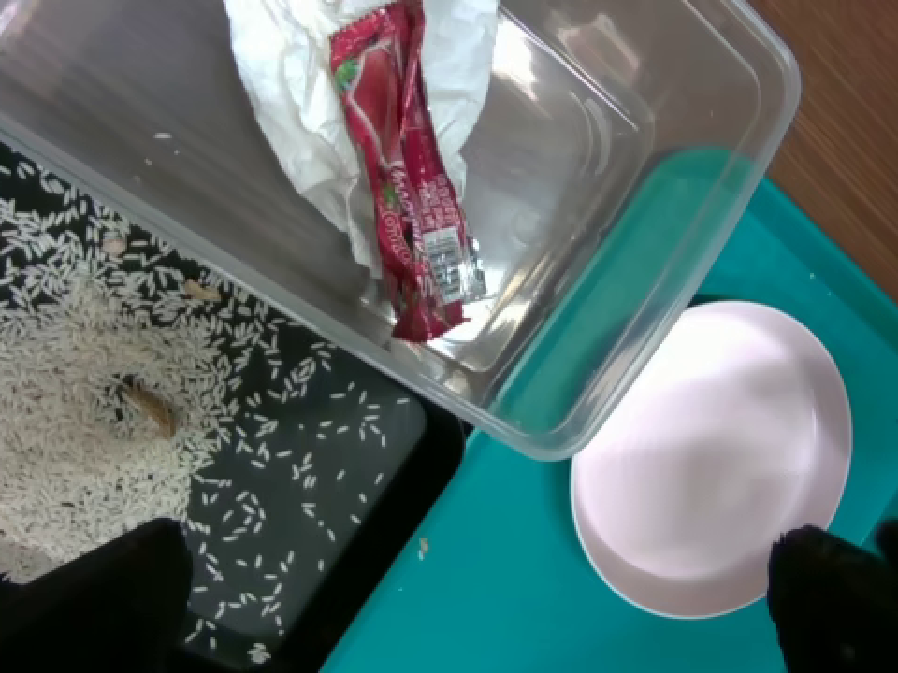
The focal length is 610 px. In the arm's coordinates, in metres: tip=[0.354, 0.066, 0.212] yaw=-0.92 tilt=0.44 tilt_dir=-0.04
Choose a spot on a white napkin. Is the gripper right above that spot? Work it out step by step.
White napkin: pixel (283, 28)
Going straight down, the gripper lands at: (355, 356)
Offset right in the image: about -0.030 m
Offset up in the image: about 0.137 m
Image right, in the arm's axes = (cos(yaw), sin(yaw)) = (cos(-0.92), sin(-0.92)) = (0.606, -0.796)
Image up, in the arm's axes = (-sin(yaw), cos(yaw)) = (0.796, 0.606)
Move = offset right * image right + offset up * image up = -0.030 * (0.606, -0.796) + 0.137 * (0.796, 0.606) = (0.091, 0.107) m
Goal = tip + move = (0.354, 0.066) + (0.091, 0.107) = (0.445, 0.173) m
Length of the move = sqrt(0.091^2 + 0.107^2) = 0.140 m
Lined up (within 0.02 m)? 0.140 >= 0.02, so no
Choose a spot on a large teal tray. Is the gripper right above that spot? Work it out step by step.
Large teal tray: pixel (500, 606)
Going straight down, the gripper lands at: (355, 356)
Offset right in the image: about 0.077 m
Offset up in the image: about -0.144 m
Image right, in the arm's axes = (cos(yaw), sin(yaw)) = (cos(-0.92), sin(-0.92)) = (0.606, -0.796)
Image up, in the arm's axes = (-sin(yaw), cos(yaw)) = (0.796, 0.606)
Move = offset right * image right + offset up * image up = 0.077 * (0.606, -0.796) + (-0.144) * (0.796, 0.606) = (-0.068, -0.149) m
Goal = tip + move = (0.354, 0.066) + (-0.068, -0.149) = (0.286, -0.083) m
Length of the move = sqrt((-0.068)^2 + (-0.149)^2) = 0.164 m
Lined up (within 0.02 m)? 0.164 >= 0.02, so no
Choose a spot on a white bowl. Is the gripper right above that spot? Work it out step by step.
White bowl: pixel (711, 466)
Going straight down, the gripper lands at: (355, 356)
Offset right in the image: about 0.208 m
Offset up in the image: about -0.073 m
Image right, in the arm's axes = (cos(yaw), sin(yaw)) = (cos(-0.92), sin(-0.92)) = (0.606, -0.796)
Image up, in the arm's axes = (-sin(yaw), cos(yaw)) = (0.796, 0.606)
Move = offset right * image right + offset up * image up = 0.208 * (0.606, -0.796) + (-0.073) * (0.796, 0.606) = (0.068, -0.210) m
Goal = tip + move = (0.354, 0.066) + (0.068, -0.210) = (0.422, -0.144) m
Length of the move = sqrt(0.068^2 + (-0.210)^2) = 0.221 m
Lined up (within 0.02 m)? 0.221 >= 0.02, so no
